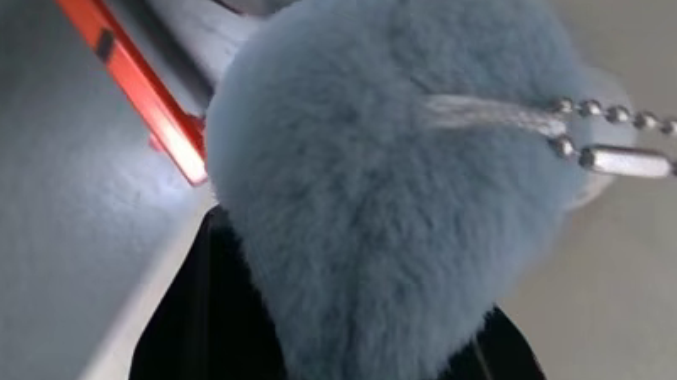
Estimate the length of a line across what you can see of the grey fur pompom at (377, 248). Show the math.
Actual size ≈ 3.2 cm
Edge pixels: (208, 147), (486, 313)
Size in pixels = sqrt((486 - 208)^2 + (313 - 147)^2) = 324 px
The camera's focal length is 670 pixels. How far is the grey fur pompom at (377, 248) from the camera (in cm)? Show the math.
Distance = focal length * actual size / size in pixels = 670 * 3.2 / 324 = 6.6 cm
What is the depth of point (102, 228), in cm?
91.4
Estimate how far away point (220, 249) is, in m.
0.07
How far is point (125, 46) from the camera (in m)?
0.86
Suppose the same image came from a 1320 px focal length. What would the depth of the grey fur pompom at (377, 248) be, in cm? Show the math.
Distance = focal length * actual size / size in pixels = 1320 * 3.2 / 324 = 13.0 cm
